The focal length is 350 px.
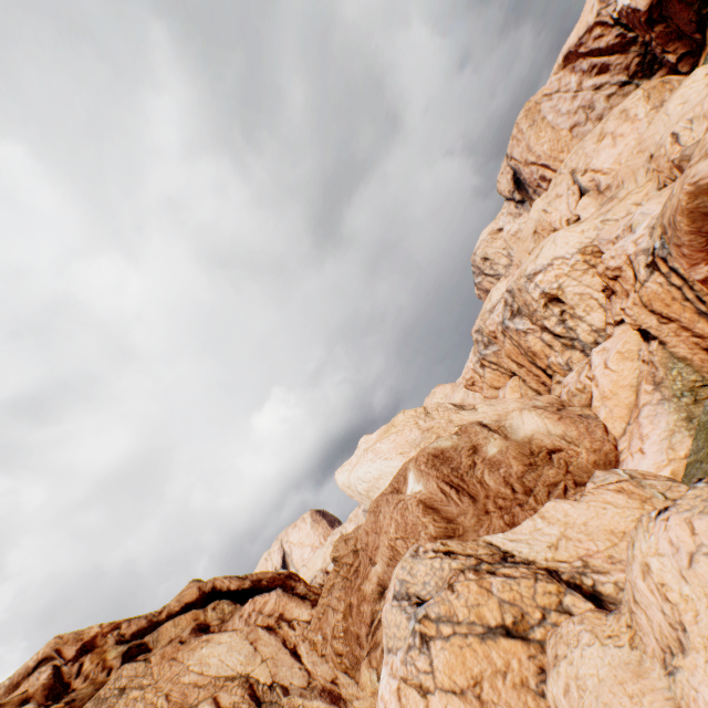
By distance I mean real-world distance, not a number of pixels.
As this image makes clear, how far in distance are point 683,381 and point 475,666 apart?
810 inches

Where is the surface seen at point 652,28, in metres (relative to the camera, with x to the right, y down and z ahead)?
(40.11, -43.83, 47.62)

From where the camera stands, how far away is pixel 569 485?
74.6 feet

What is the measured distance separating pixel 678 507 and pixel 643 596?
9.55ft

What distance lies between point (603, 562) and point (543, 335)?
29.6 metres

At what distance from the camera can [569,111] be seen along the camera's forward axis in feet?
240

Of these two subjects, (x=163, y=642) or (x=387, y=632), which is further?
(x=163, y=642)

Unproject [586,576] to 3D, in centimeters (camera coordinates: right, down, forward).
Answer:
(1111, 1064, 1689)

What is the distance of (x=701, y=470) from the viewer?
18984 mm

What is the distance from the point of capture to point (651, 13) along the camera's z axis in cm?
4603

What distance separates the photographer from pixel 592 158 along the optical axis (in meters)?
47.3

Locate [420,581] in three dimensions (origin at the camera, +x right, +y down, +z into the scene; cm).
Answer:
(345, 1172, 1825)

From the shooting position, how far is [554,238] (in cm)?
4128

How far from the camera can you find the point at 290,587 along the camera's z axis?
113ft

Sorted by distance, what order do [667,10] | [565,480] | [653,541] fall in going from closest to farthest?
[653,541] < [565,480] < [667,10]

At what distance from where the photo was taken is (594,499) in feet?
67.2

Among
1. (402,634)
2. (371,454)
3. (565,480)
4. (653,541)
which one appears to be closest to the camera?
(653,541)

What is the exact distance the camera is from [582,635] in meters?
12.5

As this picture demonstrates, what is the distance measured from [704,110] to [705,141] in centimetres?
3404

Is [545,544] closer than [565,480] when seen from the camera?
Yes

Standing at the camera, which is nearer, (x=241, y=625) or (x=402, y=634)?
(x=402, y=634)

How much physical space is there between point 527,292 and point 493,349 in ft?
60.4

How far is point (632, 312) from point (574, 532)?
14871 millimetres
